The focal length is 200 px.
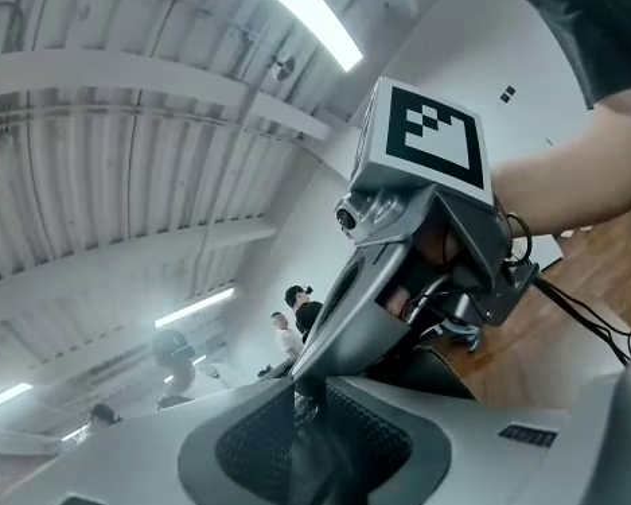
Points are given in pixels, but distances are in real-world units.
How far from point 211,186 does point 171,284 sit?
1764mm

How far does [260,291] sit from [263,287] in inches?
5.10

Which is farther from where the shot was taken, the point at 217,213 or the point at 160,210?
the point at 217,213

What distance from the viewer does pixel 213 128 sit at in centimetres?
166.2

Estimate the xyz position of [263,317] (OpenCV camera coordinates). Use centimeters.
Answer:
(-108.3, 132.0, 395.0)

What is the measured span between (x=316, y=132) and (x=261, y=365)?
4.760 m

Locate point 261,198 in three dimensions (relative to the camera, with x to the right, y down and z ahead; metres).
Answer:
(-0.837, -0.855, 3.107)

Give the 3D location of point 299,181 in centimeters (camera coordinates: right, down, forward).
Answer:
(-24.4, -110.1, 306.3)

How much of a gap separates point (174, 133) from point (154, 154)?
24.2 cm

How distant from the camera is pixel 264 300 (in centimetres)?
385.6

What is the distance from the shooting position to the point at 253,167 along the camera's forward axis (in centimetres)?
252.9

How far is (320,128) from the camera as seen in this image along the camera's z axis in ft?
7.716

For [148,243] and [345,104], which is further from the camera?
[345,104]

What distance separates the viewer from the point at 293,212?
3222 millimetres

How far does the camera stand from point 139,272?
2099 mm

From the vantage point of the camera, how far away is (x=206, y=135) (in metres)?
1.661

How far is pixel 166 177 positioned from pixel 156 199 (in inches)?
10.30

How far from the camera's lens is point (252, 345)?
4289 mm

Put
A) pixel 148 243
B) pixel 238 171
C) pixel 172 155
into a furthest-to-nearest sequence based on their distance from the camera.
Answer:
pixel 238 171 → pixel 148 243 → pixel 172 155

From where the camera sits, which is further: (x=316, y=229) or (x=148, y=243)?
(x=316, y=229)

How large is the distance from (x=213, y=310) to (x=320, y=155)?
4.050m

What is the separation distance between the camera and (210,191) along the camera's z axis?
2.192 meters

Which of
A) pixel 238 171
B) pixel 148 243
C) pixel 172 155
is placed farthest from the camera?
pixel 238 171
